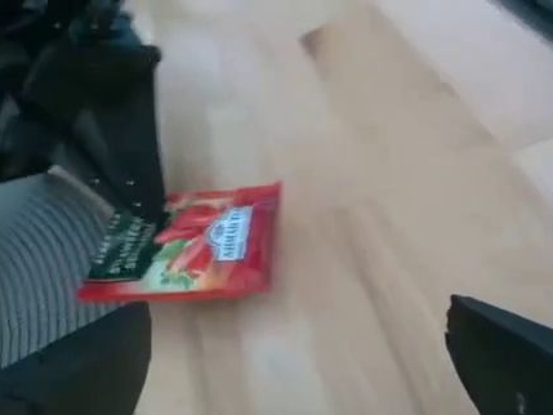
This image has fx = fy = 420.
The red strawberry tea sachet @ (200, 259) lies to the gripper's left.
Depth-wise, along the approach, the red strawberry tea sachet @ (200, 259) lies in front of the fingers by 48 millimetres.
